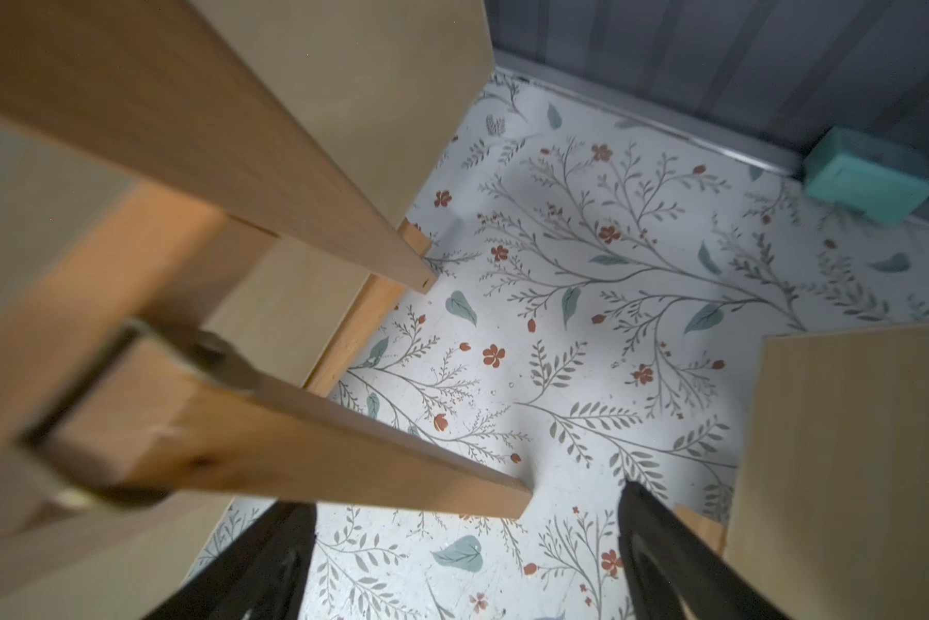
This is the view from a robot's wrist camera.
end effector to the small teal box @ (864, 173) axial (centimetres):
18.8
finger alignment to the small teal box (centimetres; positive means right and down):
26.5, -5.7
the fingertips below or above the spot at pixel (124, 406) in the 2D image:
below
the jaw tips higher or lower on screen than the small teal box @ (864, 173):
lower
